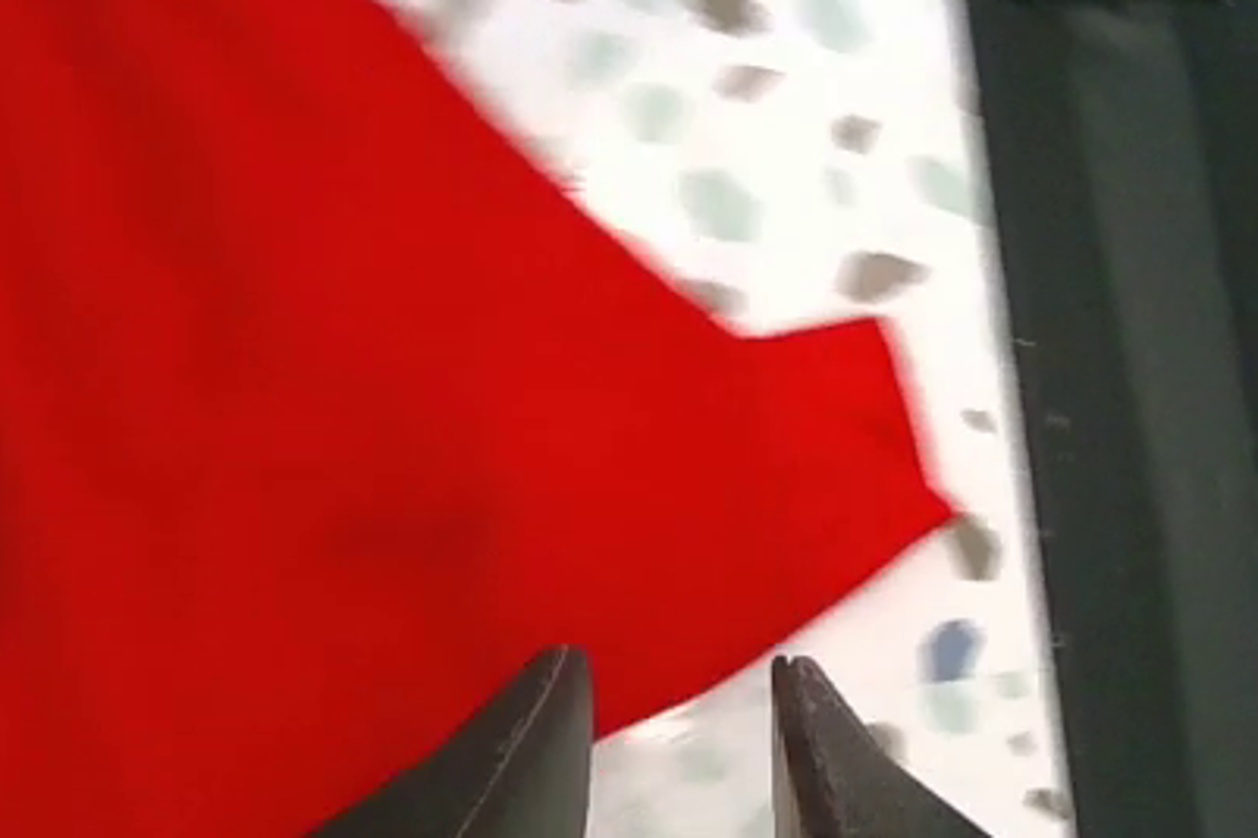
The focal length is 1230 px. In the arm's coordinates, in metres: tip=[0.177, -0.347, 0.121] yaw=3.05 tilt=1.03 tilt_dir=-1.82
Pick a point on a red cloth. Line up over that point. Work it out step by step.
Red cloth: pixel (192, 403)
Going straight down, the gripper lands at: (564, 683)
Error right in the picture ≈ -0.073 m
Error up in the picture ≈ 0.053 m
Picture right, in the arm's axes = (cos(yaw), sin(yaw)) = (cos(3.05), sin(3.05)) = (-0.996, 0.091)
Picture up, in the arm's axes = (-sin(yaw), cos(yaw)) = (-0.091, -0.996)
Move = error right × picture right + error up × picture up = -0.073 × (-0.996, 0.091) + 0.053 × (-0.091, -0.996) = (0.068, -0.059) m
Target = tip + move = (0.177, -0.347) + (0.068, -0.059) = (0.245, -0.406) m
Distance to move = √(0.068² + (-0.059)²) = 0.090 m
Lined up to begin with (within 0.02 m)? 0.090 ≥ 0.02, so no
